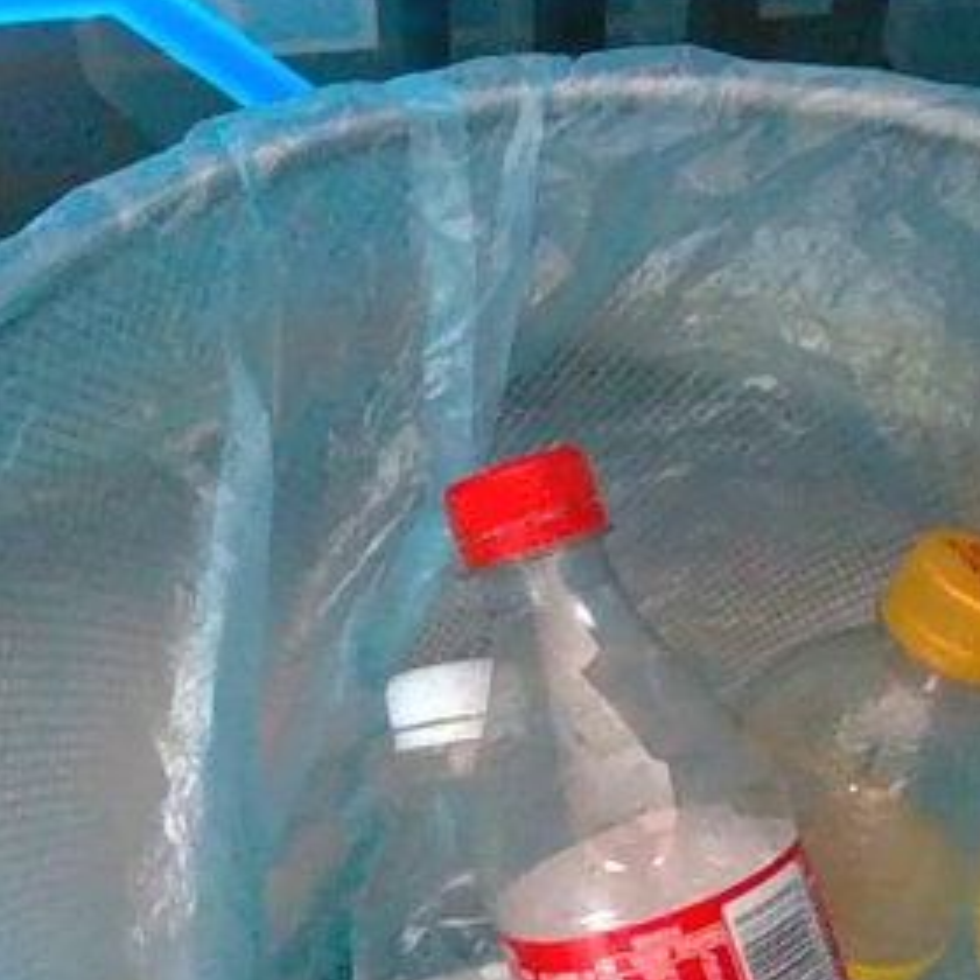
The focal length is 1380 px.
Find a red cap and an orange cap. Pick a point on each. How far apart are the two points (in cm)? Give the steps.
Red cap: at (530, 502), depth ≈ 24.5 cm
Orange cap: at (967, 607), depth ≈ 26.4 cm
Offset in the image plane ≈ 8.9 cm
Depth offset = 26.4 - 24.5 = 1.9 cm
Distance = √(offset in the image plane² + depth offset²) = √(8.9² + 1.9²) = 9.1 cm
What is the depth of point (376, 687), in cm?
31.8
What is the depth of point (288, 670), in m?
0.290
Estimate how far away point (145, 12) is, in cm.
36.3
